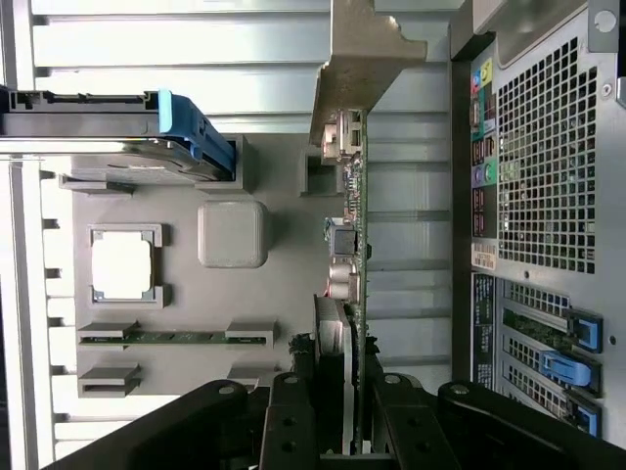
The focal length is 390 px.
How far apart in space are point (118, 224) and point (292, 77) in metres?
0.175

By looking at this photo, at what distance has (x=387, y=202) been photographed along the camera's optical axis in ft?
1.007

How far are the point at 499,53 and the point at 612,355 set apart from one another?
19.2cm

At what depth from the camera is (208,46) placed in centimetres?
30.2

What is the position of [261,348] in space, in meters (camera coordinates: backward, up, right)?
(-0.300, -0.084, -0.039)

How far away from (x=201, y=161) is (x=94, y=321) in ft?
0.602

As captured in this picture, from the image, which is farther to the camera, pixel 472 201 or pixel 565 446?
pixel 472 201

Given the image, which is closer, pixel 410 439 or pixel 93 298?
pixel 410 439

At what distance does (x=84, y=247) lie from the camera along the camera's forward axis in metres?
0.298

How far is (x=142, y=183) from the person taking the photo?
28.8cm

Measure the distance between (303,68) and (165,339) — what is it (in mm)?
233

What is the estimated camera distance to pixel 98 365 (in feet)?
0.995

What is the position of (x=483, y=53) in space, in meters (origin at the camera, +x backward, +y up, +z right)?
(-0.268, 0.131, 0.121)

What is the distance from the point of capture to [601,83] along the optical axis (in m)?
0.163

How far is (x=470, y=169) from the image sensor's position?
0.957 ft

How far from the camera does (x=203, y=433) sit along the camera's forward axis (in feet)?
0.300

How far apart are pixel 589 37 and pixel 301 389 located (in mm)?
176

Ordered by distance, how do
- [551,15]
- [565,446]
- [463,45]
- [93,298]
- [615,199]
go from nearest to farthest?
1. [565,446]
2. [615,199]
3. [551,15]
4. [463,45]
5. [93,298]

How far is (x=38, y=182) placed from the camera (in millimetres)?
306

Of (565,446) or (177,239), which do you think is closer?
(565,446)

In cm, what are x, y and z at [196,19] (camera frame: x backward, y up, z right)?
(-30.1, 17.4, -9.1)

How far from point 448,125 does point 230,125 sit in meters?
0.170

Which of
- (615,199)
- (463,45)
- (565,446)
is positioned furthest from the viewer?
(463,45)
